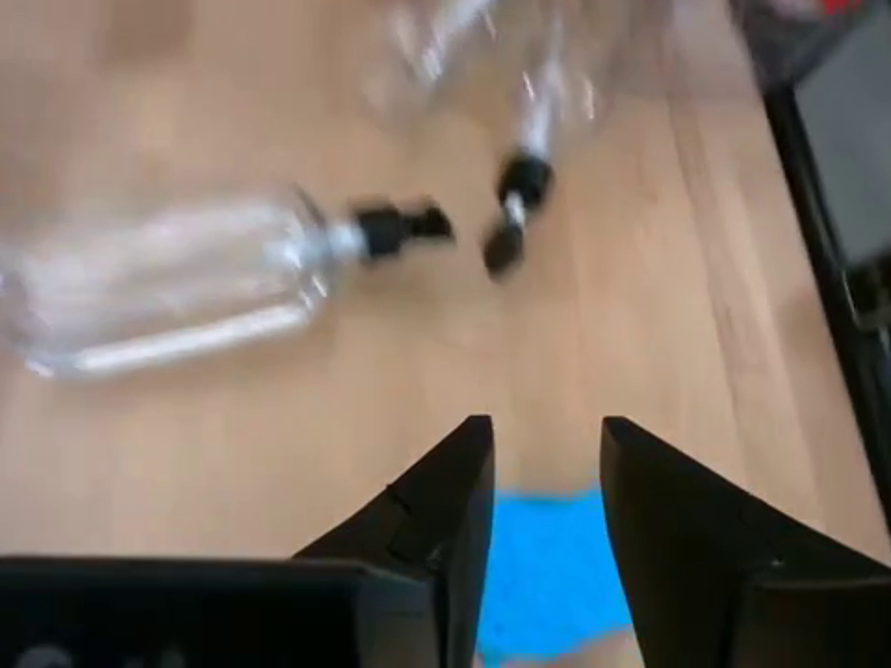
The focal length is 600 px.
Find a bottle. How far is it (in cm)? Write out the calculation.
Pixel: (125, 295)
Edges: (0, 316), (451, 236)
Size in the image = √((451 - 0)² + (316 - 236)²) = 458 px
Actual size ≈ 21.9 cm
Distance = focal length × actual size / size in the image = 600 × 21.9 / 458 = 28.7 cm
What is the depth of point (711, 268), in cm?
41.4
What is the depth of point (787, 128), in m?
0.476
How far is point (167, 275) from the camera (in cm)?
30.3
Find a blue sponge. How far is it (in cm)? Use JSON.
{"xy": [554, 602], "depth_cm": 29.3}
